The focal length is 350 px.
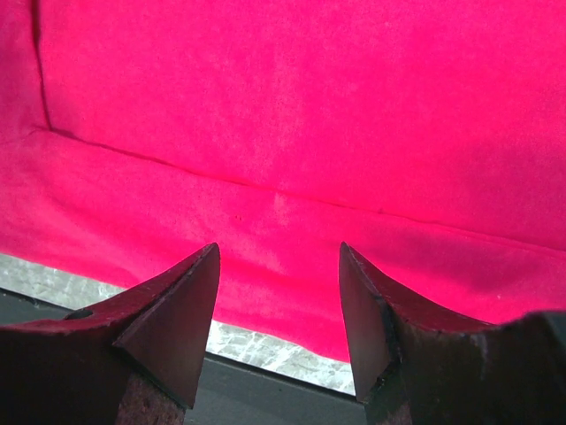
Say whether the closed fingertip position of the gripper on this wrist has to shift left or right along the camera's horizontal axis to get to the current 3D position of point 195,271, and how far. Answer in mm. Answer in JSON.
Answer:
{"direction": "left", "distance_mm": 25}

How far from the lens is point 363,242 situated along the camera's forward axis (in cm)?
20.2

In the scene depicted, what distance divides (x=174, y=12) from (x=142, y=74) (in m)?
0.040

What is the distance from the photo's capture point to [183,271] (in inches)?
4.35

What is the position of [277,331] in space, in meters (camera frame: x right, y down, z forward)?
(-0.008, 0.078, 0.225)

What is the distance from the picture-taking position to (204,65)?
0.638 ft

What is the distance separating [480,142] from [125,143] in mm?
207

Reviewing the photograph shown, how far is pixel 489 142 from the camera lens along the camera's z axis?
0.570 ft

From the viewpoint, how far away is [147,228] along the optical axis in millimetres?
233

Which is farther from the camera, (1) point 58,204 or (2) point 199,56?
(1) point 58,204

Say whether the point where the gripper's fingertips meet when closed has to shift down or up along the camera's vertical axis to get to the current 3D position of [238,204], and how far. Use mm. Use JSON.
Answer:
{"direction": "up", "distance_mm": 22}

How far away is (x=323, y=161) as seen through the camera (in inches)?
7.70

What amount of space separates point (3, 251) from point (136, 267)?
0.390 ft

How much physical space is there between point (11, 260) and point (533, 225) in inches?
14.42

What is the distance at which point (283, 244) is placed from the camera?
0.214m

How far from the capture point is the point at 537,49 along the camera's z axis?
6.26 inches

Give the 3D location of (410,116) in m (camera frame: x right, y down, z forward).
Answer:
(0.062, -0.049, 0.179)

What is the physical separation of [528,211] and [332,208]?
101 millimetres

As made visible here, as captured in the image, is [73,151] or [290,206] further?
[73,151]

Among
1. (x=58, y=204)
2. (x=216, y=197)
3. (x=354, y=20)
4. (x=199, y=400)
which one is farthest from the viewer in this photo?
(x=199, y=400)

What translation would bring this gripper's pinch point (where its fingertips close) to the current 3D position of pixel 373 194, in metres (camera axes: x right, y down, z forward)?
(0.052, -0.028, 0.046)

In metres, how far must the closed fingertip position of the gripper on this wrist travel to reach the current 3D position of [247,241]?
0.073

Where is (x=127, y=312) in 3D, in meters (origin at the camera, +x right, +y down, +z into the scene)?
(-0.035, 0.022, 0.075)

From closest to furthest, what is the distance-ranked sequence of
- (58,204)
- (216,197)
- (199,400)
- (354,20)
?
(354,20) → (216,197) → (58,204) → (199,400)

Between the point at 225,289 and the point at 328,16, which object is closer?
the point at 328,16

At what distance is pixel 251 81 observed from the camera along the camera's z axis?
19.1 centimetres

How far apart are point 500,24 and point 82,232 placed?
27.9 cm
